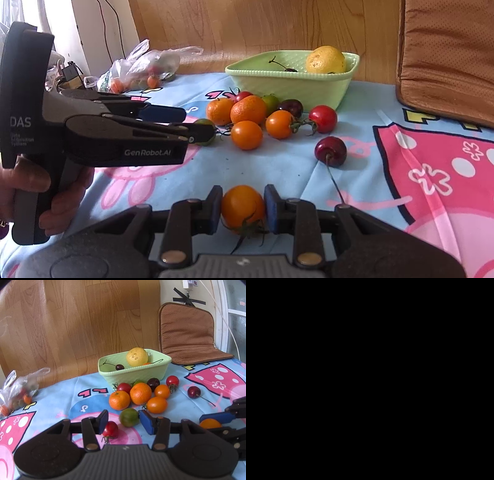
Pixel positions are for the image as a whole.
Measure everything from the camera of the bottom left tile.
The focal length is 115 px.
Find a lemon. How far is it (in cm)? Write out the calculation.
Location: (137, 356)
Opposite edges: (126, 358), (148, 354)
Size in pixels = sqrt((148 - 126)^2 + (358 - 354)^2) = 22 px
Actual size: about 6.7 cm
Distance = focal length * actual size / size in pixels = 115 * 6.7 / 22 = 35.0 cm
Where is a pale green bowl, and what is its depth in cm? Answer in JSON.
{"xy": [134, 372], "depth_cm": 22.9}
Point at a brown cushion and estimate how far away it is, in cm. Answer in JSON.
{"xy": [187, 334], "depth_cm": 42.1}
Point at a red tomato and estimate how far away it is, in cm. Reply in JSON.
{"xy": [110, 430], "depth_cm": 14.7}
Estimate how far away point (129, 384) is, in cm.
24.6
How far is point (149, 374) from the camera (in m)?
0.241
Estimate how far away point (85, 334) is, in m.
0.352
